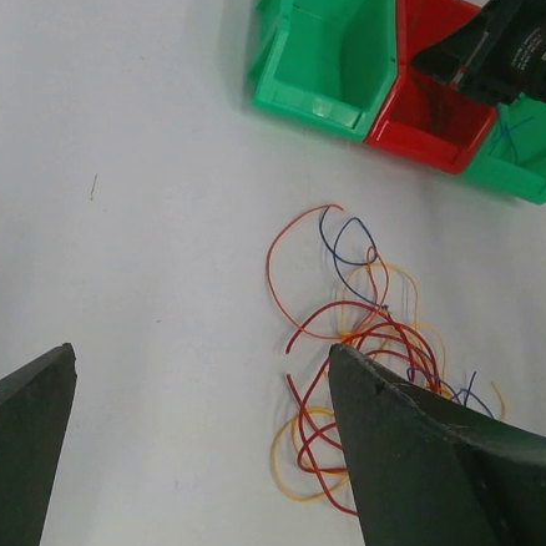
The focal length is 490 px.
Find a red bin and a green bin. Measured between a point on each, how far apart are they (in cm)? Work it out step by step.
Red bin: at (446, 140), depth ≈ 49.5 cm
Green bin: at (322, 69), depth ≈ 52.6 cm
Gap across the image ≈ 14.9 cm
Depth gap = 52.6 − 49.5 = 3.1 cm
Distance = √(gap across the image² + depth gap²) = √(14.9² + 3.1²) = 15.2 cm
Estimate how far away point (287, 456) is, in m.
0.396
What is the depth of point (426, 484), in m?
0.084
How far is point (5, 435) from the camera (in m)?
0.098
